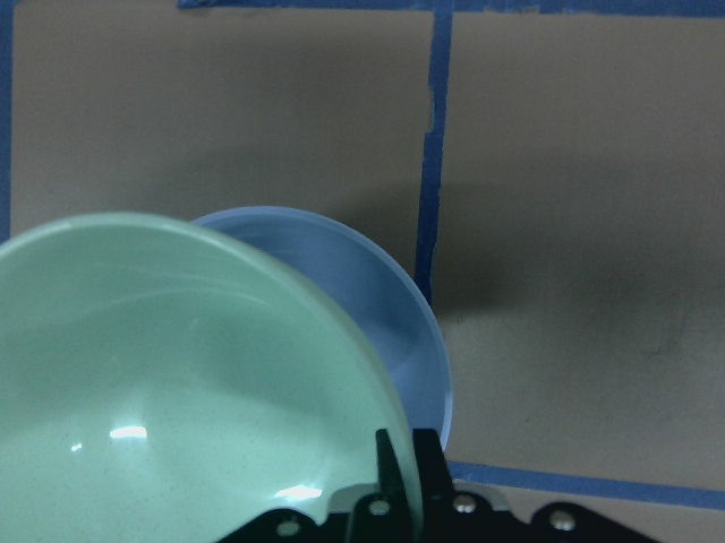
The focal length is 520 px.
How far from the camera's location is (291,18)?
26.5 centimetres

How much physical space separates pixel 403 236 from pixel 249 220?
7.8 centimetres

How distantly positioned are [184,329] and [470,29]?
19.4 cm

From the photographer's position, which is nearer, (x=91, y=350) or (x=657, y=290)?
(x=91, y=350)

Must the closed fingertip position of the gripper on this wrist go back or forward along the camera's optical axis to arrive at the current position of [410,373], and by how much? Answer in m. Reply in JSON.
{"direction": "forward", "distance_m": 0.091}

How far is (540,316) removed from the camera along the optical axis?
264 millimetres

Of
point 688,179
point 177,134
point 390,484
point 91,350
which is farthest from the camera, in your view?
point 177,134

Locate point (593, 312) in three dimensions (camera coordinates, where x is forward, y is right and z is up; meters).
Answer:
(0.261, 0.112, -0.021)

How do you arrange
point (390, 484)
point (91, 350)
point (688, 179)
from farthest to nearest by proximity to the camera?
point (688, 179)
point (91, 350)
point (390, 484)

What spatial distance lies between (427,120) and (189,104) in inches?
4.88

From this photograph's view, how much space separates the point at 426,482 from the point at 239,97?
0.217 meters

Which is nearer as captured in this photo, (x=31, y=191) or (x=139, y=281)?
(x=139, y=281)

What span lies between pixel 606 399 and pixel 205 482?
0.195m

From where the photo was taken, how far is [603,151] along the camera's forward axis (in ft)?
0.835

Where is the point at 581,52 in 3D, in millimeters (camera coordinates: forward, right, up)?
(252, 103, 105)

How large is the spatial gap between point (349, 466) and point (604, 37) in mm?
227

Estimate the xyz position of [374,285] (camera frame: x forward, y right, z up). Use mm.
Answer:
(258, 3, -7)

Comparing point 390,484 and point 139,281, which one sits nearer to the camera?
point 390,484

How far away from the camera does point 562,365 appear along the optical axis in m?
0.265

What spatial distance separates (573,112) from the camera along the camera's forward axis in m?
0.255

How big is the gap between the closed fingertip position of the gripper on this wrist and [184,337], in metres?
0.088

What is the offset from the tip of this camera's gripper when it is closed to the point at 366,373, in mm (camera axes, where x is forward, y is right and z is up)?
(2, -12, 26)

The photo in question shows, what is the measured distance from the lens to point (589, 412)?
0.266 meters

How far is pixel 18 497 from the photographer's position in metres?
0.169

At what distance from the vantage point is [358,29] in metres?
0.262

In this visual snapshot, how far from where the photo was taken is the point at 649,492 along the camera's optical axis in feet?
0.871

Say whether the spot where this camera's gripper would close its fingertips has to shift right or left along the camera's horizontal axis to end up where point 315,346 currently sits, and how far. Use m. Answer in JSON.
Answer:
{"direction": "left", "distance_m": 0.029}
